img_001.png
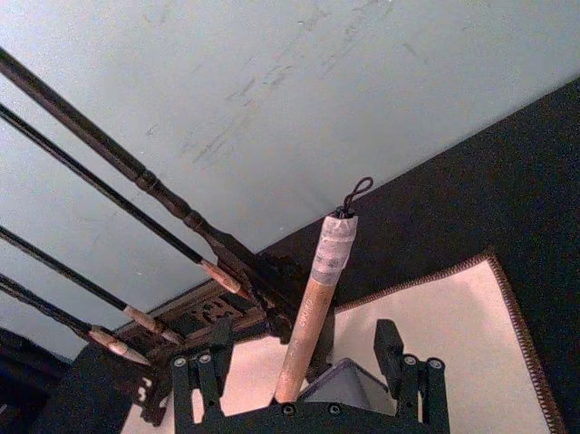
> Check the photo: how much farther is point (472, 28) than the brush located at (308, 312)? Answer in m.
0.129 meters
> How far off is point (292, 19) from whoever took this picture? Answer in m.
0.316 meters
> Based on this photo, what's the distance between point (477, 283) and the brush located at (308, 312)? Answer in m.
0.145 meters
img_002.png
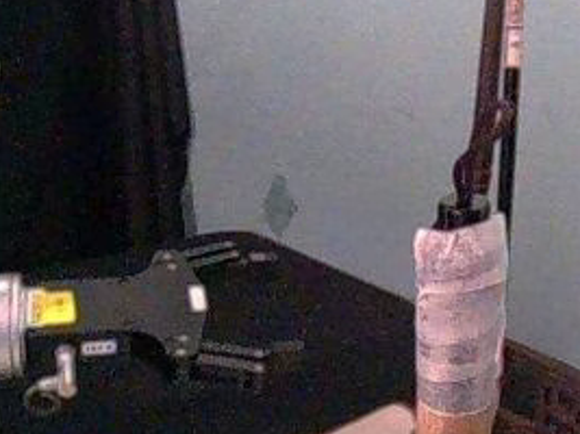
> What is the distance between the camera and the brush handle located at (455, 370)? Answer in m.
0.124 meters
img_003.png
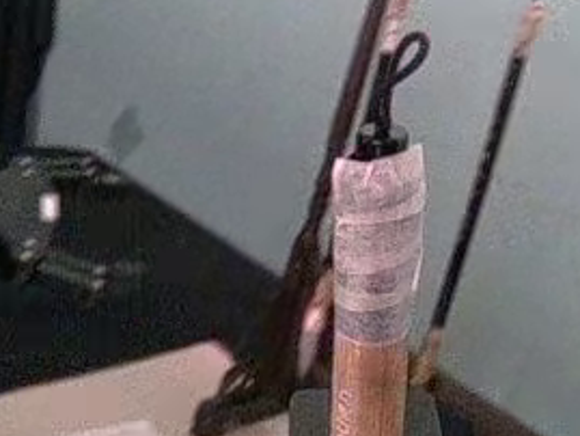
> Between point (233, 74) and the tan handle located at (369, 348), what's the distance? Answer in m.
0.751 meters
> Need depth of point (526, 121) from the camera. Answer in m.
0.626 meters
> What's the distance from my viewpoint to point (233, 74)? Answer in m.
0.863 meters
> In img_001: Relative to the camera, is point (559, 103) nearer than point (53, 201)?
yep
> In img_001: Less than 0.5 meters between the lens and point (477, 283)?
yep
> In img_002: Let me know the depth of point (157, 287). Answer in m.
0.512 meters
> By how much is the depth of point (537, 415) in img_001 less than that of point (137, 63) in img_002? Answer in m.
0.925 meters
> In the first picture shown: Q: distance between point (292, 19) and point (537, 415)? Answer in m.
0.334 meters
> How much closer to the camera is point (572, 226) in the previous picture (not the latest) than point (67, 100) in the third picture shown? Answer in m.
0.454 meters
